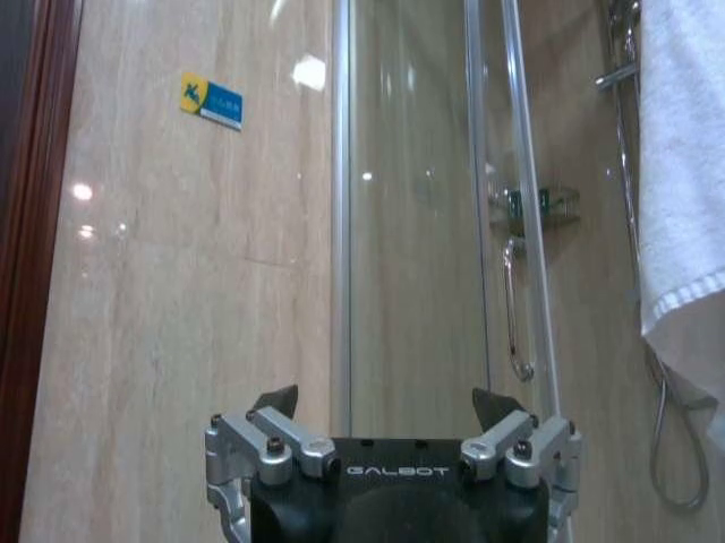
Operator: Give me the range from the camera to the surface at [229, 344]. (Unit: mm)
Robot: 676
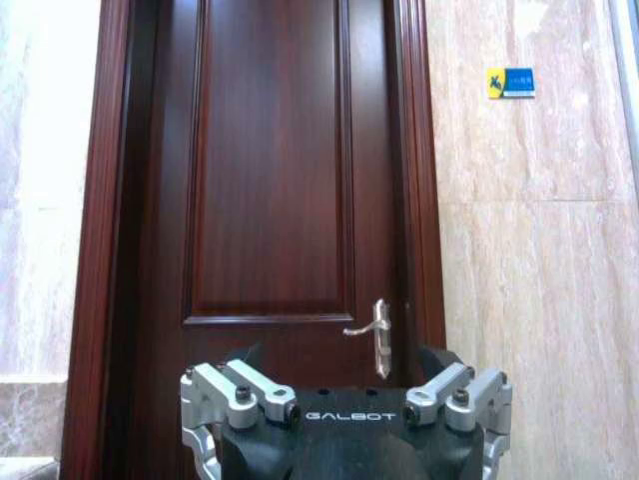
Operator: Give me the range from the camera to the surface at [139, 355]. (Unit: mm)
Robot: 762
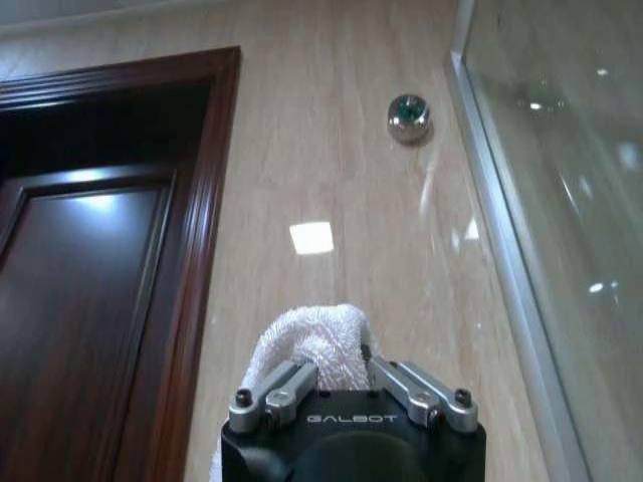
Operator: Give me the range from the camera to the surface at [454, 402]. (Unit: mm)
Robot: 129
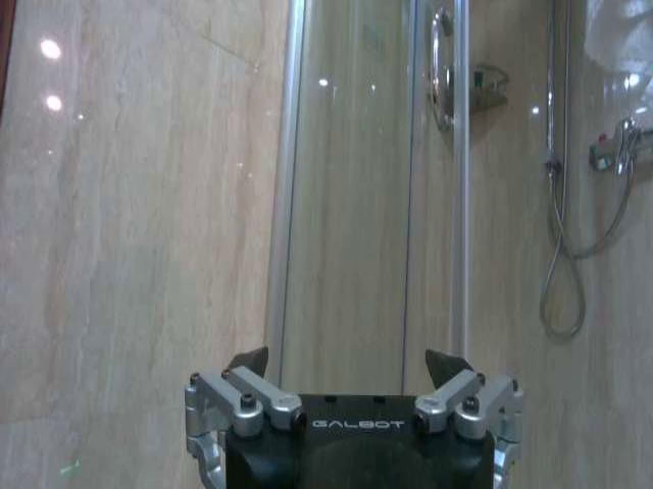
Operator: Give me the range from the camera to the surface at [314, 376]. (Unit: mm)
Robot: 675
